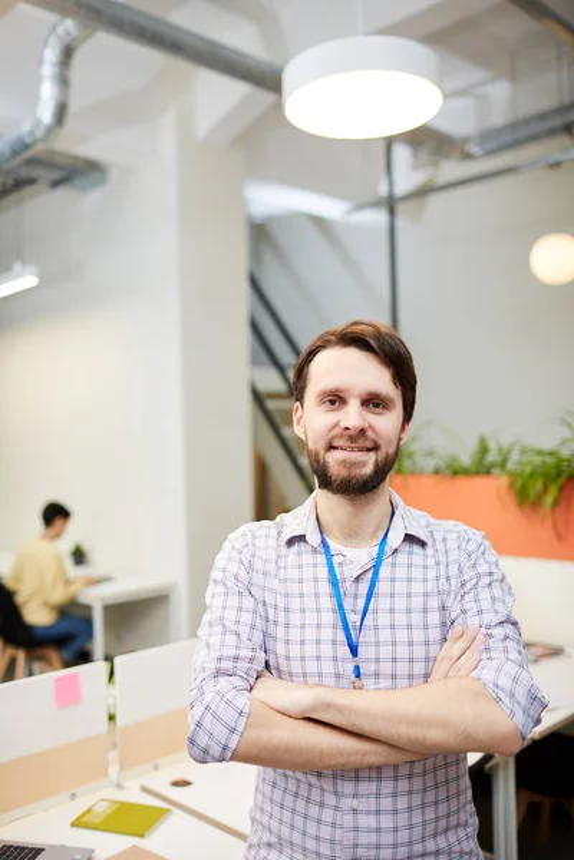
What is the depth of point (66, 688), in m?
2.24
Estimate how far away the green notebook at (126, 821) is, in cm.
205.9
